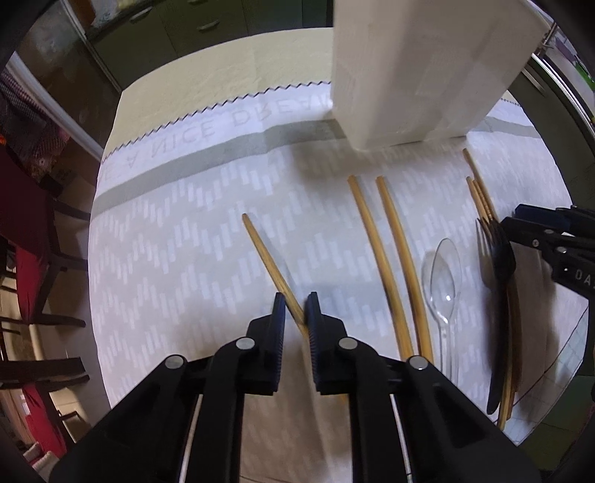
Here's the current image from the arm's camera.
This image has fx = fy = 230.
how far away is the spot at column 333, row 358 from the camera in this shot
7.1 cm

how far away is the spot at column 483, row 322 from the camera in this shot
11.7 cm

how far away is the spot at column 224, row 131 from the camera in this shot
16.2 cm

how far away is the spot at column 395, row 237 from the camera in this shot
13.5 cm

